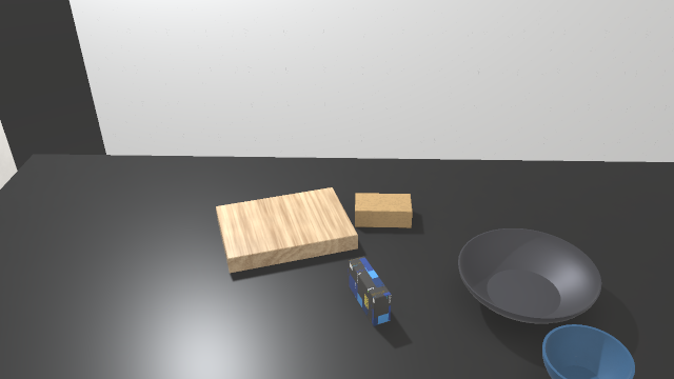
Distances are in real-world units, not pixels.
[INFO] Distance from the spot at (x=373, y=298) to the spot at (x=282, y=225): 0.20 m
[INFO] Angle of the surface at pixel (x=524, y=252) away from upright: 51 deg
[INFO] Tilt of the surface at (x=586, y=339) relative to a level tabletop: 68 deg
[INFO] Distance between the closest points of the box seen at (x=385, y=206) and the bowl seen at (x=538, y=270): 0.11 m
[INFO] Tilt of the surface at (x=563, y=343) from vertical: 27 deg
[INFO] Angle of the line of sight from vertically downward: 57 deg
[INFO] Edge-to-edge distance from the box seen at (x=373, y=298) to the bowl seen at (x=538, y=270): 0.09 m
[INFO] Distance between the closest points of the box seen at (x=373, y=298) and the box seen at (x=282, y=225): 0.07 m
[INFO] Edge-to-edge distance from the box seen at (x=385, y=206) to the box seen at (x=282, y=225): 0.01 m
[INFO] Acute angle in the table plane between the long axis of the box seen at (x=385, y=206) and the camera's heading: 87 deg
